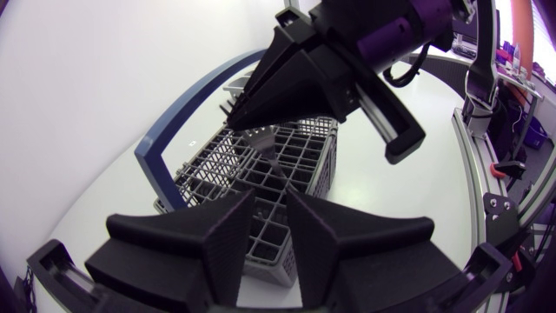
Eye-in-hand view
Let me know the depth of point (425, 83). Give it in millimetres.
about 507 mm
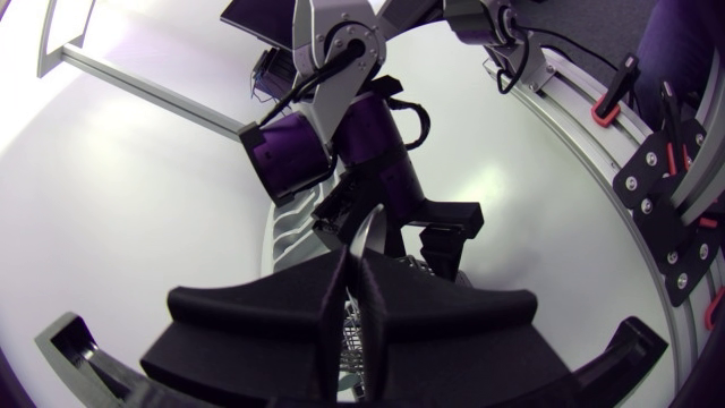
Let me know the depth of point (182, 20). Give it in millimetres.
about 1390 mm
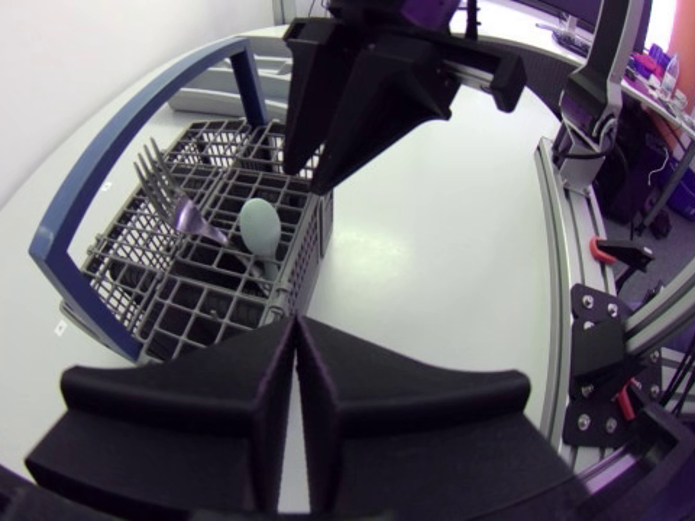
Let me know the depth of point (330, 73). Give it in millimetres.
about 165 mm
